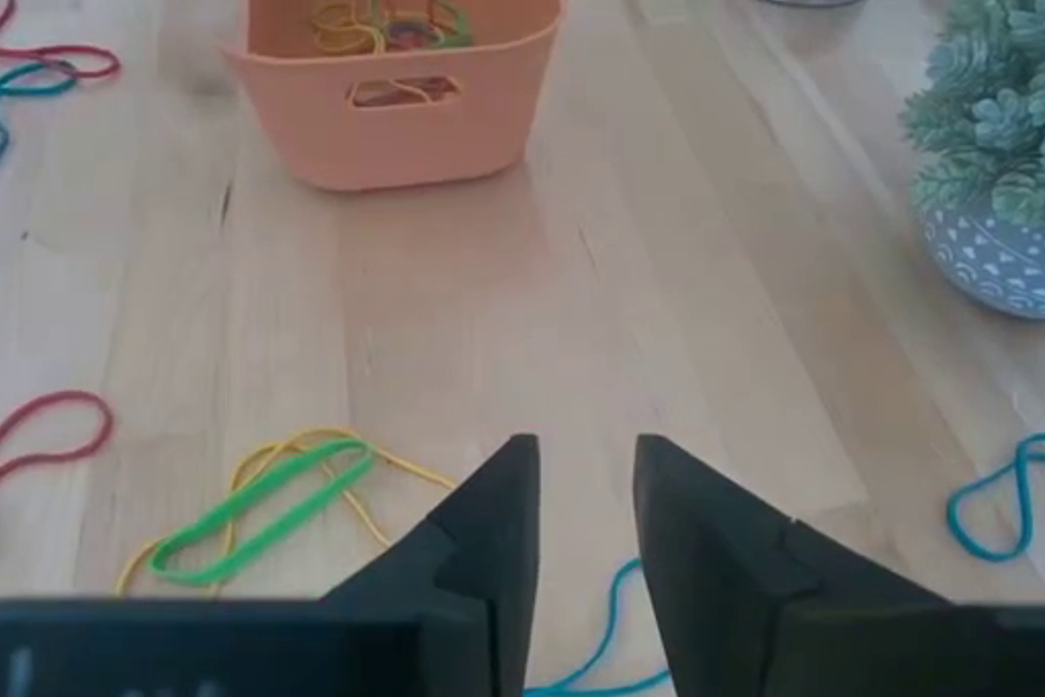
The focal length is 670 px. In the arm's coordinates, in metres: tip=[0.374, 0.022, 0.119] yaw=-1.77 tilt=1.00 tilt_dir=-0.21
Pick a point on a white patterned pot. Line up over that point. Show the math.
White patterned pot: pixel (1009, 265)
Going straight down, the gripper lands at: (546, 666)
Error right in the picture ≈ 0.190 m
Error up in the picture ≈ 0.146 m
Picture right, in the arm's axes = (cos(yaw), sin(yaw)) = (cos(-1.77), sin(-1.77)) = (-0.198, -0.980)
Picture up, in the arm's axes = (-sin(yaw), cos(yaw)) = (0.980, -0.198)
Move = error right · picture right + error up · picture up = 0.190 · (-0.198, -0.980) + 0.146 · (0.980, -0.198) = (0.105, -0.215) m
Goal = tip + move = (0.374, 0.022) + (0.105, -0.215) = (0.479, -0.193) m
Length of the move = √(0.105² + (-0.215)²) = 0.239 m
Already lined up (within 0.02 m)? 0.239 ≥ 0.02, so no
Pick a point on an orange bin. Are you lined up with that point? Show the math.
Orange bin: pixel (353, 148)
Going straight down, the gripper lands at: (546, 666)
Error right in the picture ≈ -0.085 m
Error up in the picture ≈ 0.202 m
Picture right, in the arm's axes = (cos(yaw), sin(yaw)) = (cos(-1.77), sin(-1.77)) = (-0.198, -0.980)
Picture up, in the arm's axes = (-sin(yaw), cos(yaw)) = (0.980, -0.198)
Move = error right · picture right + error up · picture up = -0.085 · (-0.198, -0.980) + 0.202 · (0.980, -0.198) = (0.215, 0.043) m
Goal = tip + move = (0.374, 0.022) + (0.215, 0.043) = (0.589, 0.065) m
Length of the move = √(0.215² + 0.043²) = 0.219 m
Lined up (within 0.02 m)? 0.219 ≥ 0.02, so no
